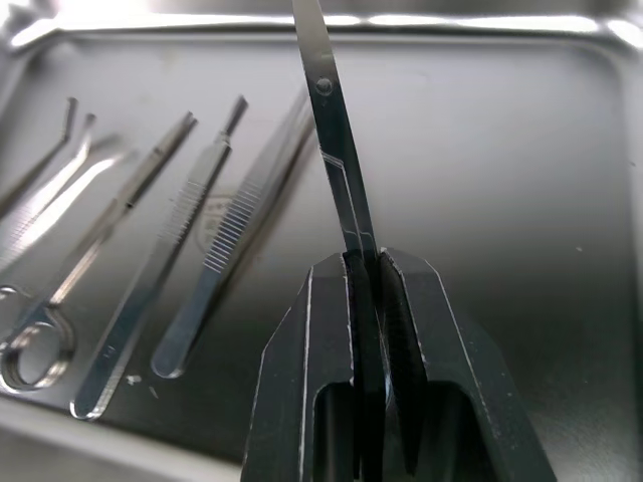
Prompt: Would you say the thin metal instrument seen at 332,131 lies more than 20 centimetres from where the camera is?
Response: no

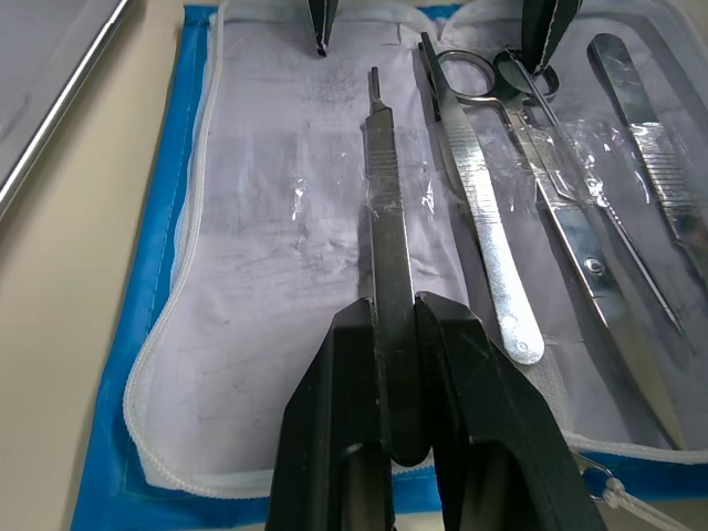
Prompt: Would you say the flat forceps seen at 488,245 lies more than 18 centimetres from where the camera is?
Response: no

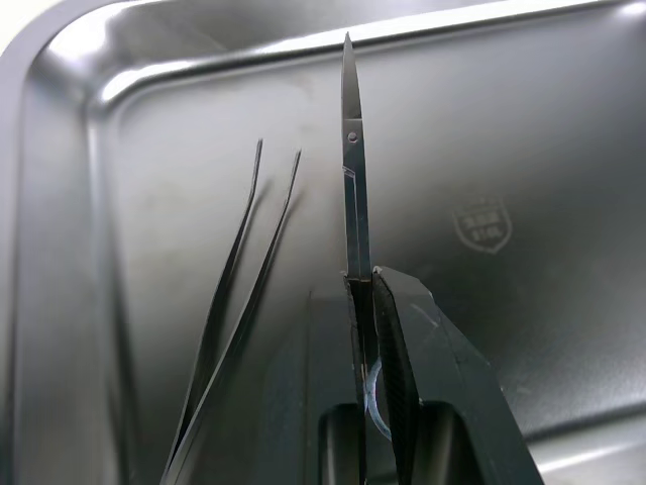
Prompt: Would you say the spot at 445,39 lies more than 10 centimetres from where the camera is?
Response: yes

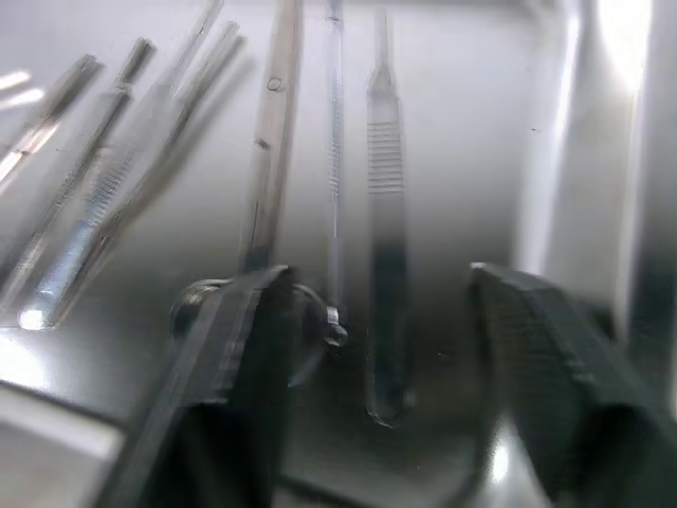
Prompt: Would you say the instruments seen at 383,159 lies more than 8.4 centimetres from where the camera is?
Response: yes

